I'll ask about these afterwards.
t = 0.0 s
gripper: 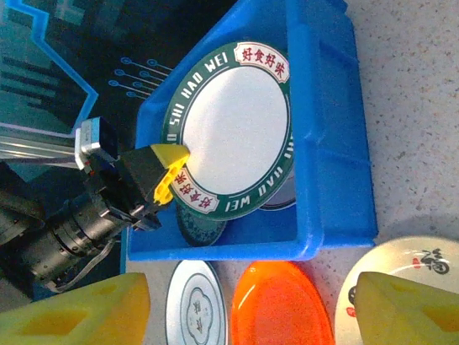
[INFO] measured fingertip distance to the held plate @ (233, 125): 25.3 cm
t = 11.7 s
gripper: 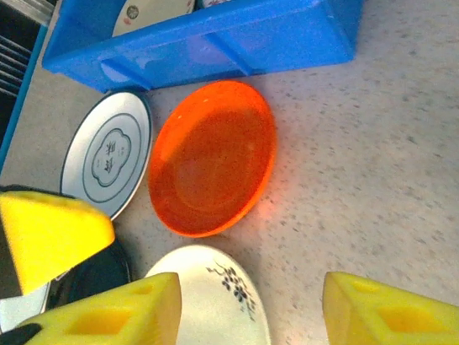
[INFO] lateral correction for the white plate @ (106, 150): left
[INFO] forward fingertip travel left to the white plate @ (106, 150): 32.0 cm
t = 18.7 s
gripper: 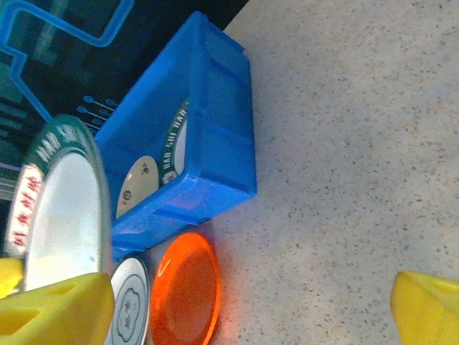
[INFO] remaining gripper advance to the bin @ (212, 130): 25.2 cm
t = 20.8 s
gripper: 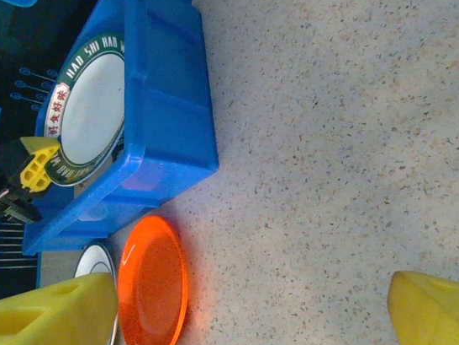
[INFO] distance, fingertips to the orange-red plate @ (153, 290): 31.3 cm
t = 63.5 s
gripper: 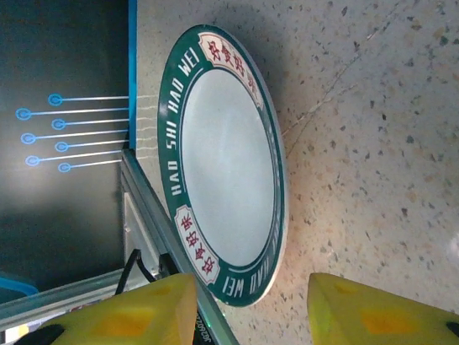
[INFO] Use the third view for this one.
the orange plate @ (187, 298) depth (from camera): 40.1 cm
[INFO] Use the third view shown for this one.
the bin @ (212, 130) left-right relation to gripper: left
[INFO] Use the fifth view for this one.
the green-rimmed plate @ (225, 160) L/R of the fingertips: left
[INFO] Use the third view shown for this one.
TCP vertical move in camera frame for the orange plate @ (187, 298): down
